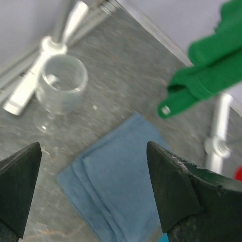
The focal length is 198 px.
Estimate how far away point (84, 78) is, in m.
0.26
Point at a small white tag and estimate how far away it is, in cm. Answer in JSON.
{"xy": [166, 109], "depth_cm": 38.0}
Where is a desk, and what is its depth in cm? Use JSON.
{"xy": [128, 55], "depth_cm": 53.9}
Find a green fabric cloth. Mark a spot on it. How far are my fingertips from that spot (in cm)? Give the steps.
Where the fingertips would meet: pixel (92, 146), depth ~ 14.9 cm
Green fabric cloth: pixel (213, 65), depth ~ 27.9 cm
Ahead = object depth - fingertip depth = 27.9 - 14.9 = 13.0 cm
Right of the fingertips ~ 17.2 cm
Down from the fingertips ~ -9.8 cm
Total distance = sqrt(ahead**2 + right**2 + down**2) = sqrt(13.0**2 + 17.2**2 + (-9.8)**2) = 23.7 cm
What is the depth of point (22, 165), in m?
0.11
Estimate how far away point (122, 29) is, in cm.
56.7
